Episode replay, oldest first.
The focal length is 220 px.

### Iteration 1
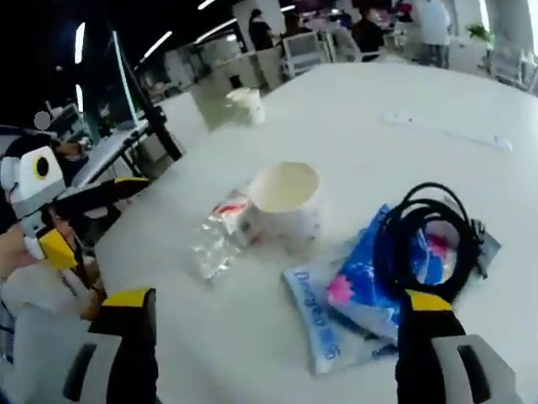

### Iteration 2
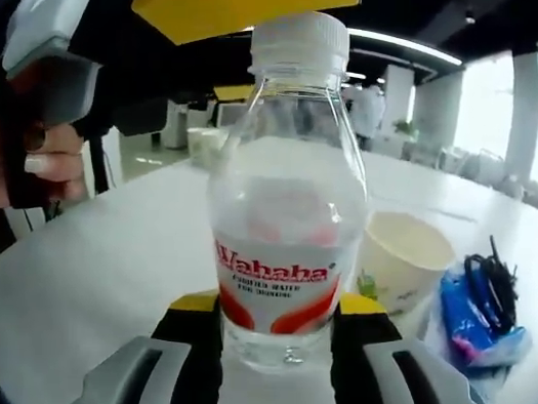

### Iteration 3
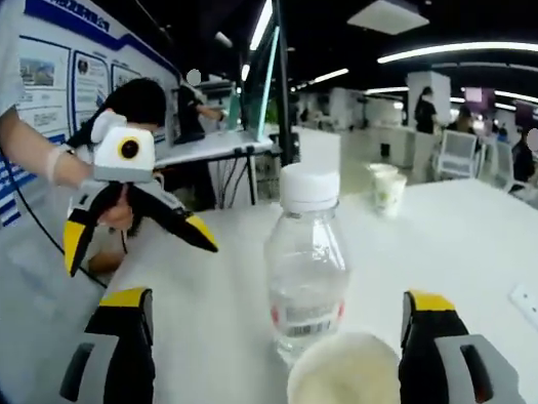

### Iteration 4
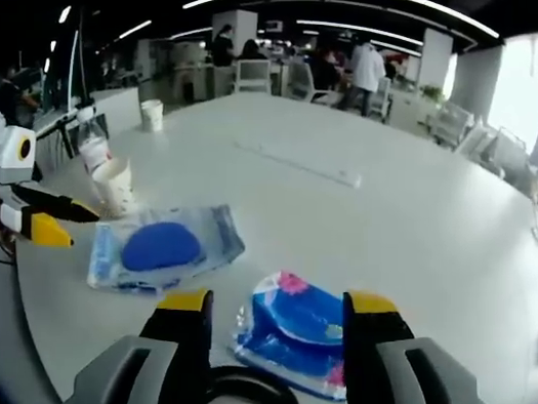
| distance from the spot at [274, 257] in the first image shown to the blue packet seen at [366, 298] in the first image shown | 12 cm |
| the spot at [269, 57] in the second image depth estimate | 5 cm |
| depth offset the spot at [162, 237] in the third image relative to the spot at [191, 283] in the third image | 12 cm |
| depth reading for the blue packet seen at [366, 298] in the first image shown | 16 cm |
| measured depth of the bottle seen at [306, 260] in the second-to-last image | 12 cm |
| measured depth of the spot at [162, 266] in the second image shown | 19 cm |
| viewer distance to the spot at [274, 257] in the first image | 25 cm |
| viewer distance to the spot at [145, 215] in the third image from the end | 27 cm |
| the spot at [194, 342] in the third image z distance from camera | 19 cm |
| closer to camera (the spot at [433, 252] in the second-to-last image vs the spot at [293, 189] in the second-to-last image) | the spot at [293, 189] in the second-to-last image |
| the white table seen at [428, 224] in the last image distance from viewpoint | 32 cm |
